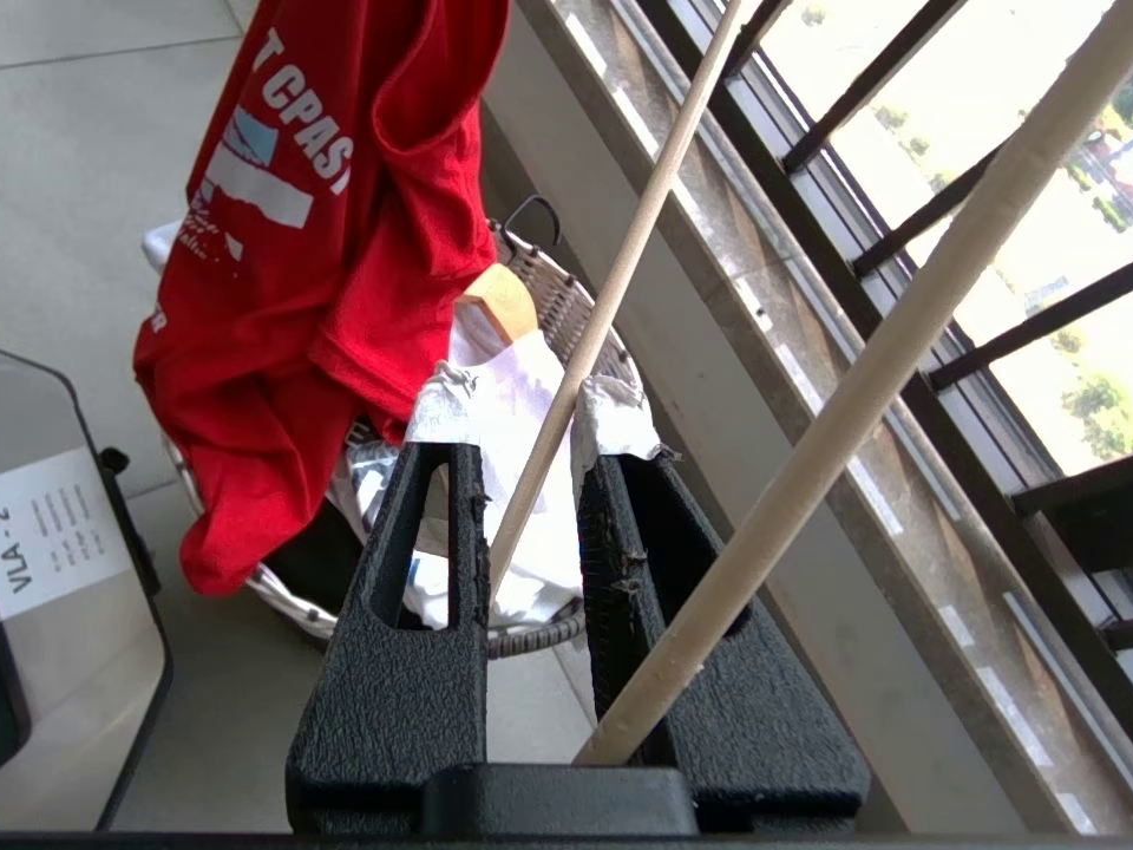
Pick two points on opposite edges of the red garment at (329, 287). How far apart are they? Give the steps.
Real size ~ 18.1 cm
Opposite edges: (177, 238), (448, 326)
Size in the image = sqrt((448 - 177)**2 + (326 - 238)**2) = 285 px
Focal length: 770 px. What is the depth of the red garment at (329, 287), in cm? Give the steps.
Distance = focal length * real size / size in the image = 770 * 18.1 / 285 = 48.9 cm
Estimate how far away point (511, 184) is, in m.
1.092
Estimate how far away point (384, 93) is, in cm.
39.8
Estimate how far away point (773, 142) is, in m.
0.795
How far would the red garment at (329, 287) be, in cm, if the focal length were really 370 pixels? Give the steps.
Distance = focal length * real size / size in the image = 370 * 18.1 / 285 = 23.5 cm
